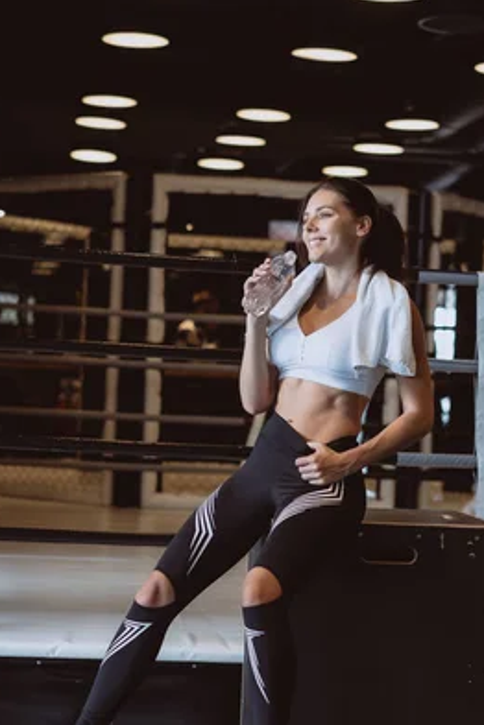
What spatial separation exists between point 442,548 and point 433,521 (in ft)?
0.31

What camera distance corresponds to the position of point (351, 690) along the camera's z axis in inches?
128

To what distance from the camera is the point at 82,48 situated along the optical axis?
27.9 feet

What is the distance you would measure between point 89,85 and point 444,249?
350cm

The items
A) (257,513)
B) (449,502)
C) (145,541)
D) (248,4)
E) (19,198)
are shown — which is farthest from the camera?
(19,198)

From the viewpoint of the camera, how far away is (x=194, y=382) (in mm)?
11498

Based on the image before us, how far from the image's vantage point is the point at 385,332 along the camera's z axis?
127 inches

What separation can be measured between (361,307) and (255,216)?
912cm

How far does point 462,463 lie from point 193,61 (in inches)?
203

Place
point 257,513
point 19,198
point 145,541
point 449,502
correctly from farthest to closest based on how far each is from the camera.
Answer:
point 19,198, point 449,502, point 145,541, point 257,513

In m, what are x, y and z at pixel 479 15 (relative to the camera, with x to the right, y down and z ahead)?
(1.09, -1.60, 7.24)

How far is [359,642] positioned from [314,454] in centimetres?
44

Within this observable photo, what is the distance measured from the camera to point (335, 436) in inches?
126

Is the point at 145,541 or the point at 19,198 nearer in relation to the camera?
the point at 145,541

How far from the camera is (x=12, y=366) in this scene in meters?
11.4

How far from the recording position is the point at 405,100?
30.8 ft

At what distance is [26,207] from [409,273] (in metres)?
8.01

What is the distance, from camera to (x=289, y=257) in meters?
3.17

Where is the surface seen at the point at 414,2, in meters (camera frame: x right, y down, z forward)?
(0.82, -1.70, 7.45)

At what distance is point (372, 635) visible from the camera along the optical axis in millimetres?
3267

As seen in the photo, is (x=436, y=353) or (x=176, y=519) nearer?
(x=176, y=519)

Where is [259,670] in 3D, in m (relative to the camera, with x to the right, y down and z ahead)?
(0.03, 0.61, 3.05)

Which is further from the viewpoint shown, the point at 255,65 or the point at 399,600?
the point at 255,65
